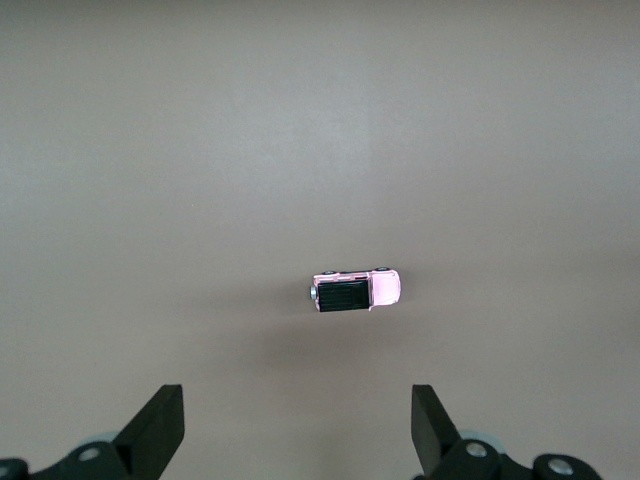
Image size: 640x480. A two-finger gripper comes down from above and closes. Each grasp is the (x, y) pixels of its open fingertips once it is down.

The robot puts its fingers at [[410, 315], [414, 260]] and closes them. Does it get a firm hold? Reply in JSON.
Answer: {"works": false, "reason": "misses"}

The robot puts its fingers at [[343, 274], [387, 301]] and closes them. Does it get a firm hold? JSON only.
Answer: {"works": false, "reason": "too_narrow"}

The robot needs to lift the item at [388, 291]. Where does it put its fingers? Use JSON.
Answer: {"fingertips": [[350, 260], [351, 316]]}

